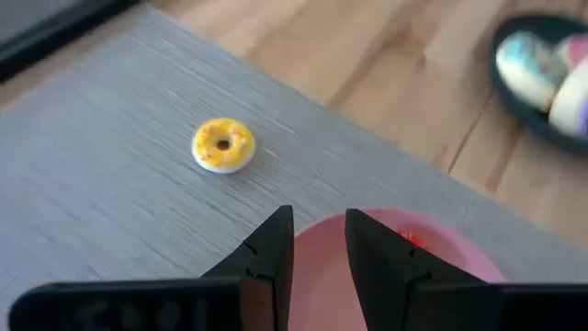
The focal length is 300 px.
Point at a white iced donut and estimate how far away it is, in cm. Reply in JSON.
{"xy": [531, 68], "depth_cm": 30.6}
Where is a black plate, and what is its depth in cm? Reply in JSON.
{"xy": [552, 28], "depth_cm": 36.5}
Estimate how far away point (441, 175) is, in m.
0.283
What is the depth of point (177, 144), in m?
0.269
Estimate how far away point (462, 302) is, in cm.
4.7
